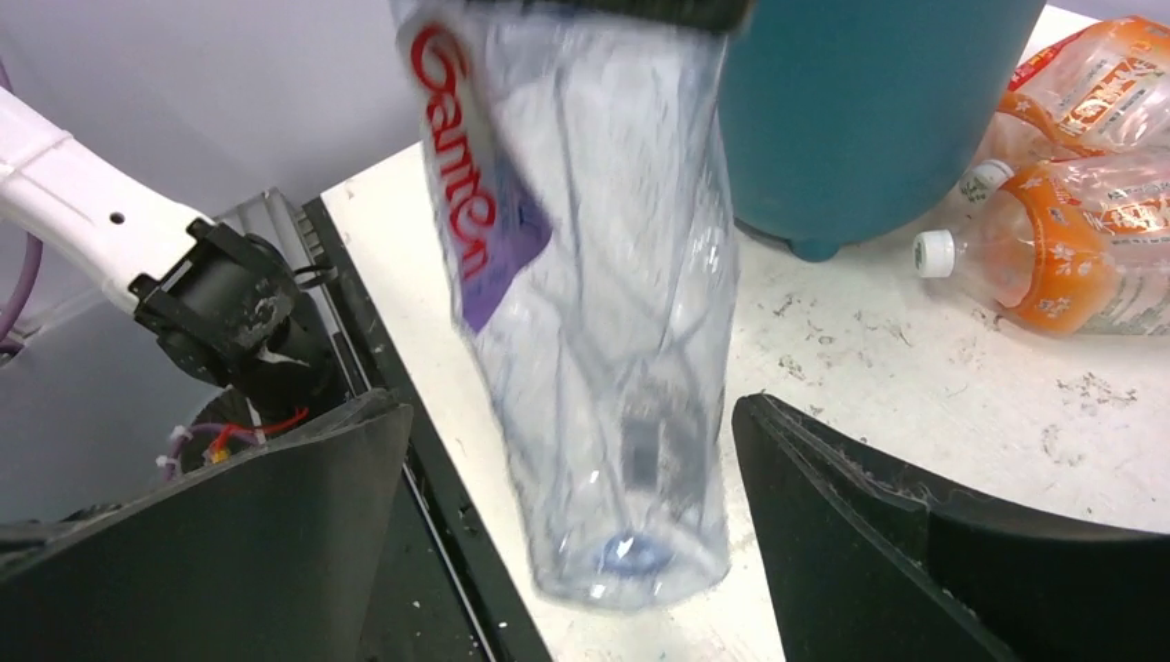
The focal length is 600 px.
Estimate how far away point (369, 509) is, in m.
0.124
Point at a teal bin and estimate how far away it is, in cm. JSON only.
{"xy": [867, 82], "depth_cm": 31.8}
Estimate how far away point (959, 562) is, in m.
0.064
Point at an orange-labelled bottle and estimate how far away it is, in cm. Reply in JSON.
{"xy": [1058, 255], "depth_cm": 33.8}
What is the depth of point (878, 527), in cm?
8.1
